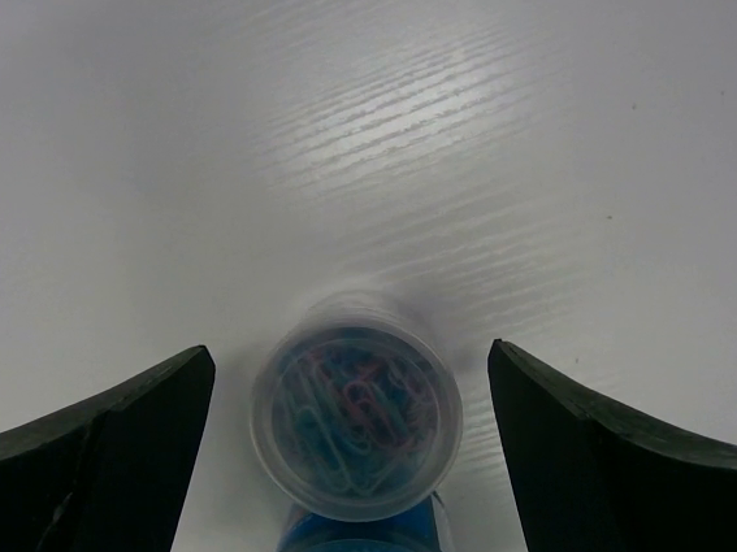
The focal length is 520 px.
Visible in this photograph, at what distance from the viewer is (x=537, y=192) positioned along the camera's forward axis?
0.608 ft

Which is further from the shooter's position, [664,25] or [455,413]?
[664,25]

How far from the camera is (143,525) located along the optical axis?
0.103 m

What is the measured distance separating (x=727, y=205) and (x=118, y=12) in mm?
230

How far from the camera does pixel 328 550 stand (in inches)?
5.47

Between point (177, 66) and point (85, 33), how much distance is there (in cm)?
3.6

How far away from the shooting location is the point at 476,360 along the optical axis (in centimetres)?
19.1

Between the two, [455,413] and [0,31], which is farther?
[0,31]

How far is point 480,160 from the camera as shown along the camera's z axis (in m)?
0.185

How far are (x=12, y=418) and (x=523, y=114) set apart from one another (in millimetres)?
227

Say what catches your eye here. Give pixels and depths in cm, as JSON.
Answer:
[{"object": "jar", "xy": [356, 422], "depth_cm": 14.2}]

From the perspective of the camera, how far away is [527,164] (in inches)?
7.27

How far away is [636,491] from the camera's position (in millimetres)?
68

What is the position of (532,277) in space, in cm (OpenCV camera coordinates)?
(6.0, 0.1, 18.8)

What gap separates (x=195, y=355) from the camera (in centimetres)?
13.6

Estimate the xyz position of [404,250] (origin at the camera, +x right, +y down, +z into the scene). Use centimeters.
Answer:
(1.3, -0.9, 18.8)

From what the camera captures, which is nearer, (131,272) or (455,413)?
(455,413)

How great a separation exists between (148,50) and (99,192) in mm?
55
